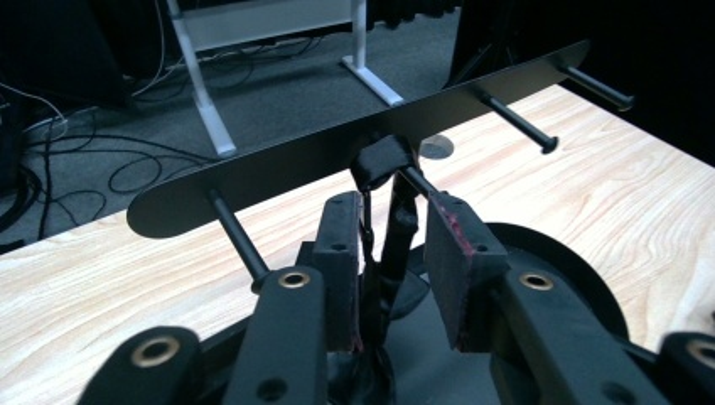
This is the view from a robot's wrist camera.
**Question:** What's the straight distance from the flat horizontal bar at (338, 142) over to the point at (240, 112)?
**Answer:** ~152.3 centimetres

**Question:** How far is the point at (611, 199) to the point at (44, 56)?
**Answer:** ~171.2 centimetres

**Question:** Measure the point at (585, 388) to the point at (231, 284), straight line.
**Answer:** ~30.2 centimetres

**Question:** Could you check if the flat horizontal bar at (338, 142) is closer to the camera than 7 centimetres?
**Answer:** no

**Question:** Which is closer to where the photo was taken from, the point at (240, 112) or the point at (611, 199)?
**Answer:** the point at (611, 199)

